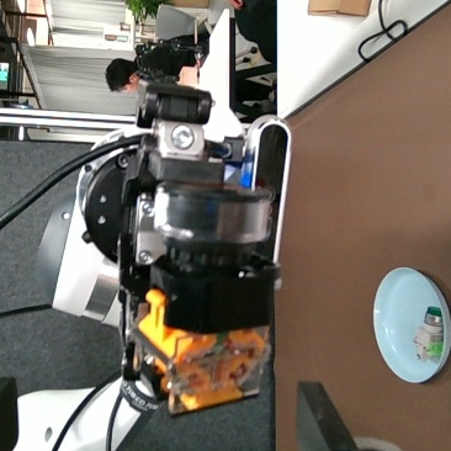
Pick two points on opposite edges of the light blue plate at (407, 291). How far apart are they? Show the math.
Real size: about 18.0 cm
Edges: (412, 269), (412, 382)
Apparent size = 382 - 269 = 113 px
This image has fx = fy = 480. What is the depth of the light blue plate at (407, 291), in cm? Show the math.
Depth = focal length * real size / apparent size = 480 * 18.0 / 113 = 76.5 cm
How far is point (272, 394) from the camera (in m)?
1.378
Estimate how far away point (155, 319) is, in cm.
22.9
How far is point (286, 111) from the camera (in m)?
1.337
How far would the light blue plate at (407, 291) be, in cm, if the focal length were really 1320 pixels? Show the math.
Depth = focal length * real size / apparent size = 1320 * 18.0 / 113 = 210.3 cm
